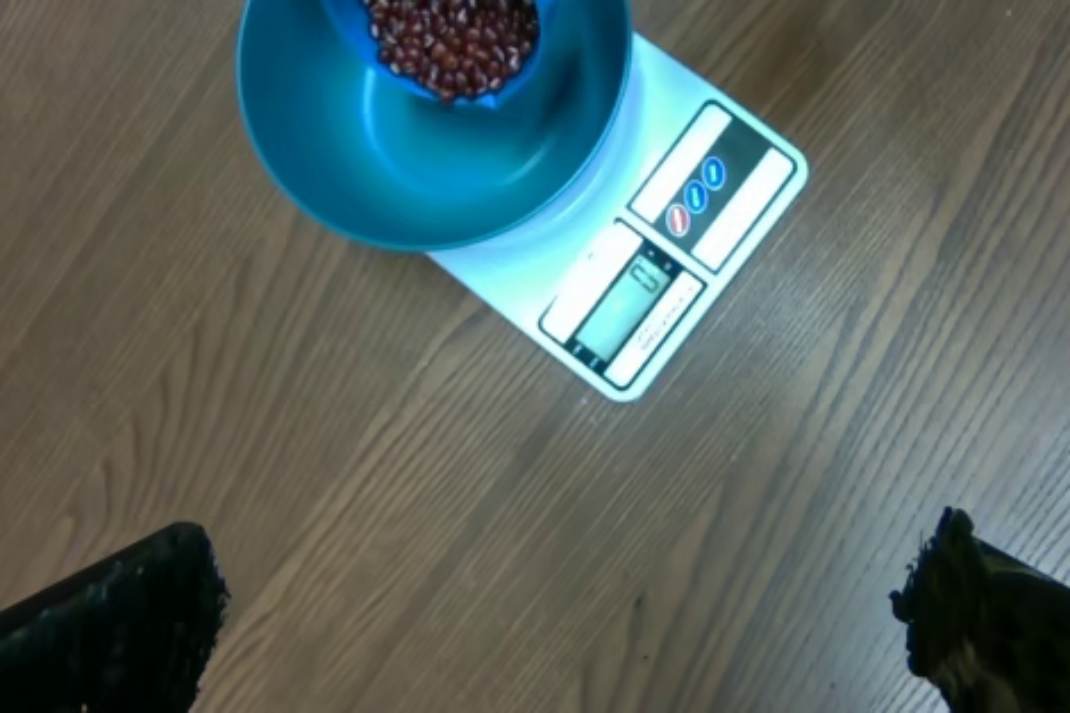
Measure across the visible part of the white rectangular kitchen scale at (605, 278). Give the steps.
Real size: about 15.1 cm
Edge pixels: (528, 335), (721, 94)
Size in pixels = sqrt((721 - 528)^2 + (335 - 94)^2) = 309 px
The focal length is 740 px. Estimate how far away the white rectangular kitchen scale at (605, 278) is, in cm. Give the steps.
Depth = focal length * real size / size in pixels = 740 * 15.1 / 309 = 36.2 cm
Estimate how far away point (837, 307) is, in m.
0.365
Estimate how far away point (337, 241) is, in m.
0.407
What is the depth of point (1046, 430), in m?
0.347
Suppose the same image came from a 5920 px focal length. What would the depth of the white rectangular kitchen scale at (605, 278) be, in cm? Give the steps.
Depth = focal length * real size / size in pixels = 5920 * 15.1 / 309 = 289.3 cm
